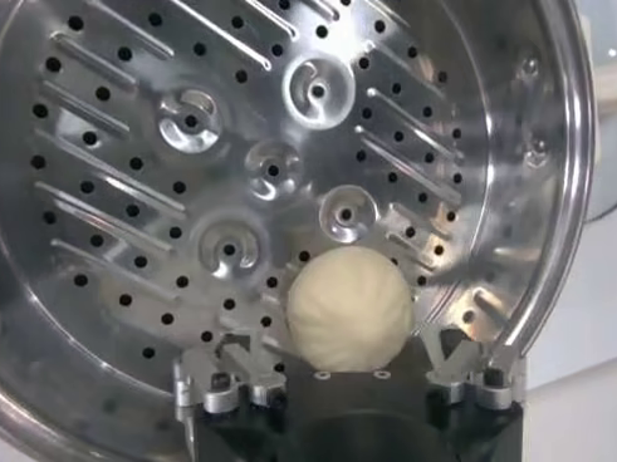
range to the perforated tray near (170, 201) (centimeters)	23.2
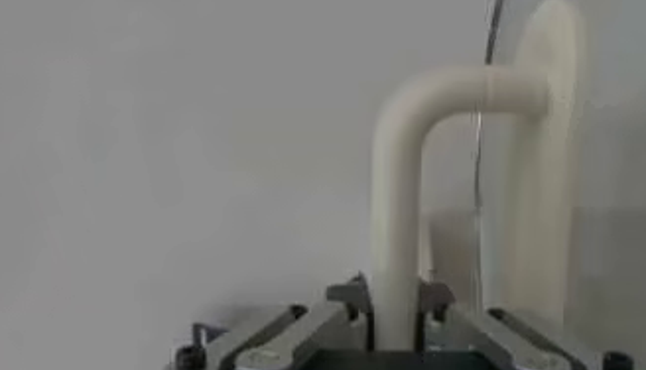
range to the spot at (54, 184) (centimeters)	74.0
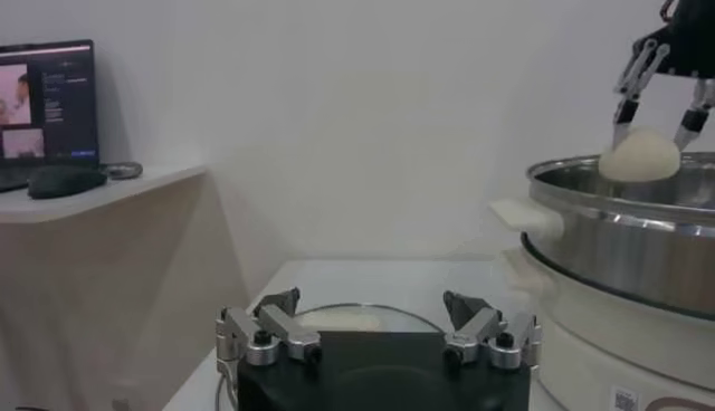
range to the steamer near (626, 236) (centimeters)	25.6
